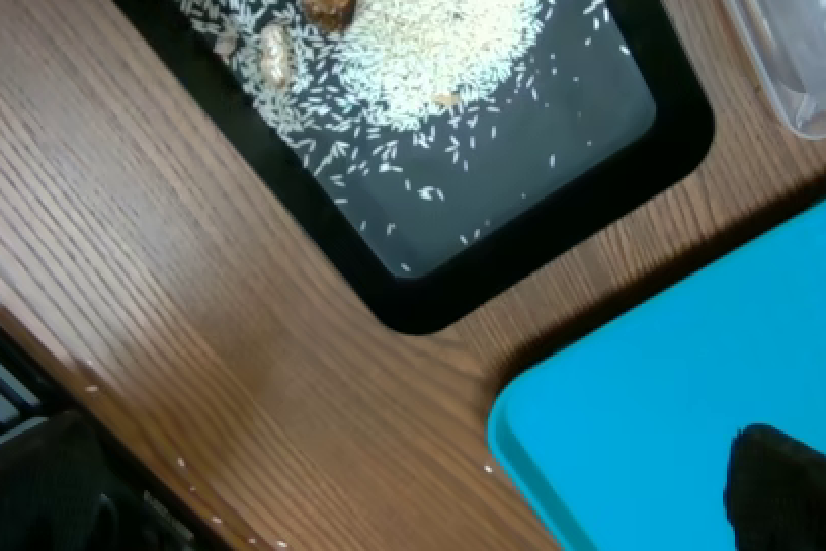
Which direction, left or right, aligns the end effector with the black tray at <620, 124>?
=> right
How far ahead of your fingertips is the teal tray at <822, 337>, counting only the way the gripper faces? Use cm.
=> approx. 26.4 centimetres
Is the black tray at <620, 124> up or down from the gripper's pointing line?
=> down
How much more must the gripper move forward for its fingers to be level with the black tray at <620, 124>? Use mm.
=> approx. 253 millimetres
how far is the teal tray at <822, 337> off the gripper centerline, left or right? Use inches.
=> right by 10.0 inches
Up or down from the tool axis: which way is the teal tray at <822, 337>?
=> down
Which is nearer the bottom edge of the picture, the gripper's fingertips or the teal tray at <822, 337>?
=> the gripper's fingertips
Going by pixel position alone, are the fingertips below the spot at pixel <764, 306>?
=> yes
